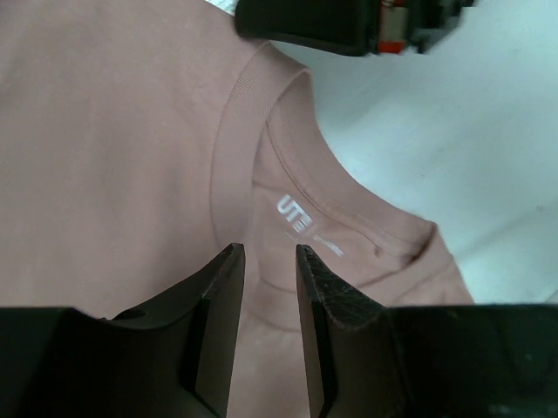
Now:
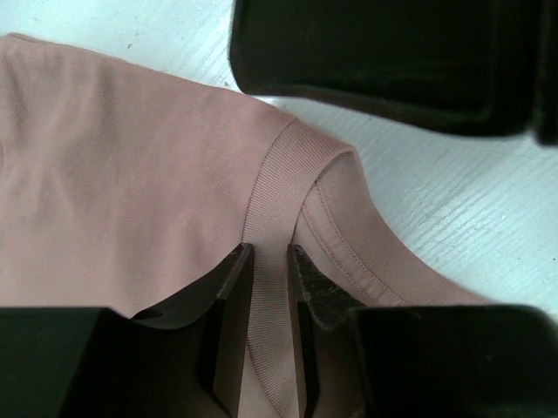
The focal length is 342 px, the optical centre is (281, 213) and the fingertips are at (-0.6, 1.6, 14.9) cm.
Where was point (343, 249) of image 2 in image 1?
[294, 160]
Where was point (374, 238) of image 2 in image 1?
[316, 151]
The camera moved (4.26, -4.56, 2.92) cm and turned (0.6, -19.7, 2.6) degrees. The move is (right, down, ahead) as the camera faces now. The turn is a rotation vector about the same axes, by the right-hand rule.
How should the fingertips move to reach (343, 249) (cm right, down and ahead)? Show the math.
Match in image 1: (294, 160)
Lens distortion: small
With the camera's turn undone = (294, 160) rotated by (-0.6, 19.7, -2.6) degrees = (416, 156)
Parallax in y = 156 - 249 = -93 px
Pixels from centre = 156 - 213 = -57 px
Depth = (focal length × move down - pixels from centre × move ahead) / parallax = (342 × (-4.56) - (-57) × 2.92) / (-93) = (-1559.52 - (-166.44)) / (-93) = -1393.08 / (-93) = 15.0 cm
Right of the camera = (x - centre x) × depth / focal length = (343 - 281) × 15.0 / 342 = 2.7 cm
Down from the camera = (y - centre y) × depth / focal length = (249 - 213) × 15.0 / 342 = 1.6 cm
From the fingertips = (right, down, depth) - fingertips = (2.7, 1.6, 15.0) - (-0.6, 1.6, 14.9) = (3.3, 0.0, 0.1) cm
Would the fingertips close on that exact spot? maybe
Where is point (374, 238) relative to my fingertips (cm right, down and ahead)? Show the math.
Match in image 1: (316, 151)
Lens distortion: small
With the camera's turn undone = (316, 151) rotated by (-0.6, 19.7, -2.6) degrees = (441, 144)
Parallax in y = 144 - 238 = -94 px
Pixels from centre = 144 - 213 = -69 px
Depth = (focal length × move down - pixels from centre × move ahead) / parallax = (342 × (-4.56) - (-69) × 2.92) / (-94) = (-1559.52 - (-201.48)) / (-94) = -1358.04 / (-94) = 14.4 cm
Right of the camera = (x - centre x) × depth / focal length = (374 - 281) × 14.4 / 342 = 3.9 cm
Down from the camera = (y - centre y) × depth / focal length = (238 - 213) × 14.4 / 342 = 1.1 cm
From the fingertips = (right, down, depth) - fingertips = (3.9, 1.1, 14.4) - (-0.6, 1.6, 14.9) = (4.5, -0.5, -0.5) cm
Would the fingertips close on that exact spot? maybe
